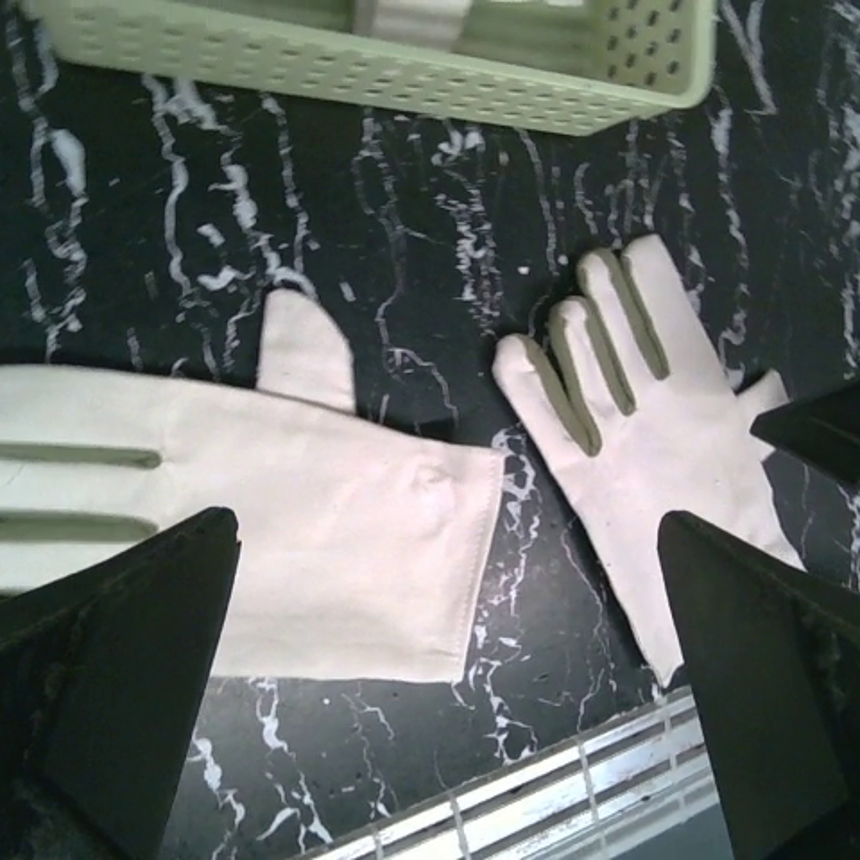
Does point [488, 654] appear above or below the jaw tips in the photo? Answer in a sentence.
In the photo, point [488, 654] is below the jaw tips.

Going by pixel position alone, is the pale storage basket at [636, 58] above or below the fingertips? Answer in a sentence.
In the image, the pale storage basket at [636, 58] is above the fingertips.

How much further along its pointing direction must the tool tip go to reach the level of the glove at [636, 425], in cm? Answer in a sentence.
To be level with the glove at [636, 425], the gripper must still advance 20.0 cm.

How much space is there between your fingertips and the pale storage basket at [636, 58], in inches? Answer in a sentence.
From the end effector fingertips to the pale storage basket at [636, 58] it is 12.4 in.

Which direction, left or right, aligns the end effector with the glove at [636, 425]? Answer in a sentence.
To line up with the glove at [636, 425], the gripper must shift right.

